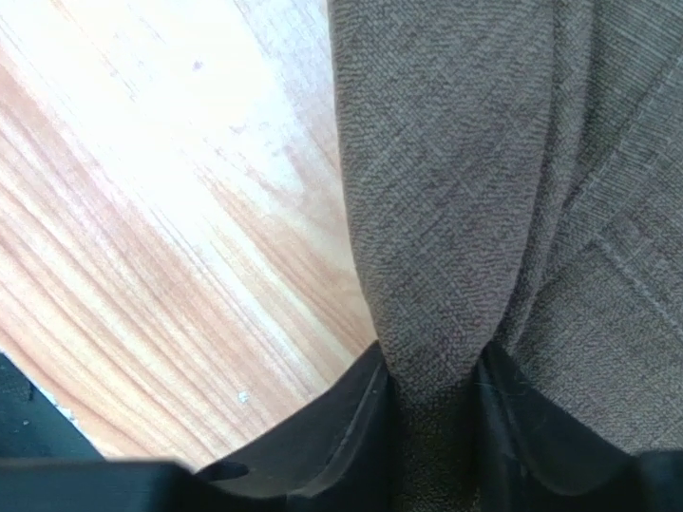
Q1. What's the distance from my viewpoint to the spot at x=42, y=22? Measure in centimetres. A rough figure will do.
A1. about 14 centimetres

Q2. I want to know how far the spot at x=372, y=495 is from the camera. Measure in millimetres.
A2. about 106 millimetres

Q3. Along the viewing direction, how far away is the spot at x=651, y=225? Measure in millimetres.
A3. about 138 millimetres

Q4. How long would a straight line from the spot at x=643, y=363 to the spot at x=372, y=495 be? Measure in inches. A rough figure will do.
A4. about 3 inches

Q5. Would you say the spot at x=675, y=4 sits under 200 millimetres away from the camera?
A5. yes

